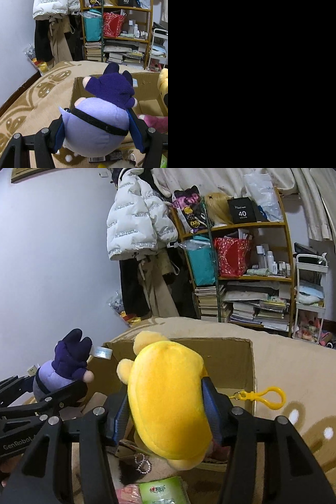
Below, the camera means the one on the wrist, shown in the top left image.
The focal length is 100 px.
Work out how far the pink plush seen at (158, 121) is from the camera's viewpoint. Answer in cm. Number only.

16.1

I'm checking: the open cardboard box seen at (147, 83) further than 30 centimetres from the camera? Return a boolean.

False

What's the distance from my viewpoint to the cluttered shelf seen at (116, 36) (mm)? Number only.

905

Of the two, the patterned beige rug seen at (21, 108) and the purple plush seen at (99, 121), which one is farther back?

patterned beige rug

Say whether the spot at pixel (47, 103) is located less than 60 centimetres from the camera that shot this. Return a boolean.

True

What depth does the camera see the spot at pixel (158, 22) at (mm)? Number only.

803

